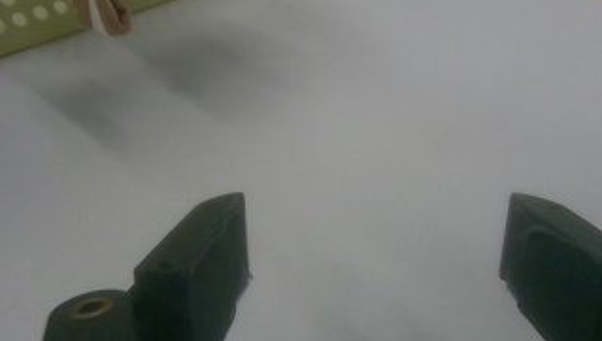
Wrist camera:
Along the optical axis, the point at (317,36) lies beyond the point at (597,78) by 70 millimetres.
The depth of the point at (23,262) minus the depth of the point at (185,330) comes out to 119 millimetres.
With the point at (401,230) set to zero depth, the point at (342,2) sits at 194 millimetres.
From the viewpoint of this photo, the point at (208,6) is 389 millimetres away.
The estimated distance from the point at (185,330) to the point at (23,262) is 157 millimetres.
